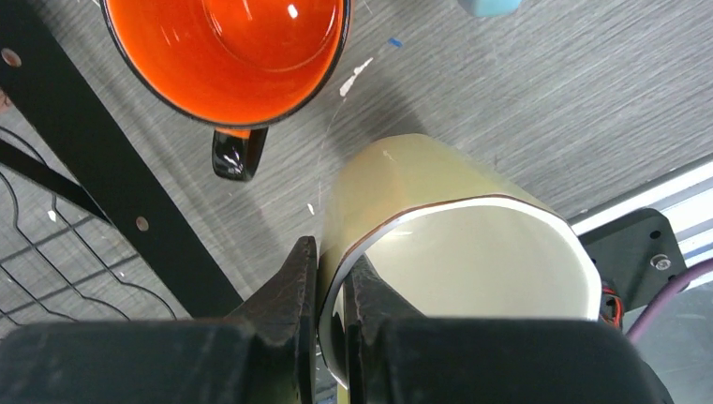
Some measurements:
(1) what depth is the grey streaky table located at (557, 94) at
a) 230 mm
b) 396 mm
Solution: a
(2) Is the spot at pixel (119, 16) farther from the camera than the spot at pixel (709, 67), or is it the other way around?
a) the spot at pixel (709, 67)
b) the spot at pixel (119, 16)
Solution: a
(3) Is it the spot at pixel (409, 12) or the spot at pixel (315, 157) that's farther from the camera?
a) the spot at pixel (315, 157)
b) the spot at pixel (409, 12)
Solution: a
